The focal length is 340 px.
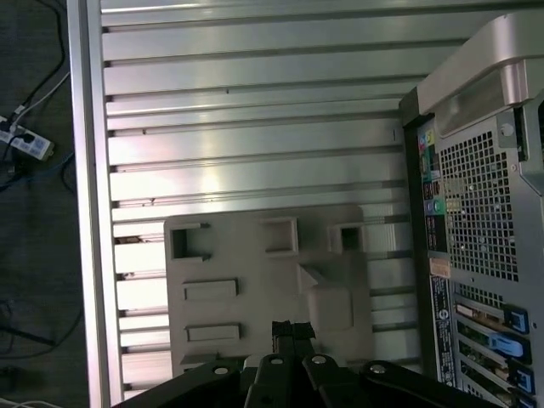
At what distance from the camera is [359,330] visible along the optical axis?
0.364 m

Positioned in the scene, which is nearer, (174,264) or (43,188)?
(174,264)

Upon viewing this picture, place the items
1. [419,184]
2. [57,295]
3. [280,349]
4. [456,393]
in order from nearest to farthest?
1. [456,393]
2. [280,349]
3. [419,184]
4. [57,295]

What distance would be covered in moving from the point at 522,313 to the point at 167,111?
1.214ft

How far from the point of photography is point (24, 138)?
3.851 feet

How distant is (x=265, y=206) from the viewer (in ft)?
1.225

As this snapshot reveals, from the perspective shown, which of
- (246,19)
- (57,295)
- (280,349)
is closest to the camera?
(280,349)

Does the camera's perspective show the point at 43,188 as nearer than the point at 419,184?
No

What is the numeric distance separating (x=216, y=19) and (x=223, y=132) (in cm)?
13.0

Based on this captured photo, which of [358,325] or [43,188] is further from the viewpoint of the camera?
[43,188]

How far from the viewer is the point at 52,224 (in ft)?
3.890

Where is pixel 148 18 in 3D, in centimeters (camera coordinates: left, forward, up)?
(13.9, 37.9, 21.7)

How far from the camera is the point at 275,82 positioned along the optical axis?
0.379m

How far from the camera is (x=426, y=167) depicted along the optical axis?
34.6 cm

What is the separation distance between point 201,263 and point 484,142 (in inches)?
11.15

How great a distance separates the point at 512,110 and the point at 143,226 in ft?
1.141

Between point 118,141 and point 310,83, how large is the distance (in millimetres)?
225

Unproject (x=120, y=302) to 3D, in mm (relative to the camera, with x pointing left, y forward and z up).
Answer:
(164, 366, -102)

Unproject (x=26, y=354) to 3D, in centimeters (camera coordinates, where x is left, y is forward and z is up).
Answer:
(85.4, 116.7, -50.9)

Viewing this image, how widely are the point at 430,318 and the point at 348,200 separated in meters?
0.152

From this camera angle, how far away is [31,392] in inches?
45.85

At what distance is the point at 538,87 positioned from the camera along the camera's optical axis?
21.4 centimetres

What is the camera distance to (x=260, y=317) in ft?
1.182
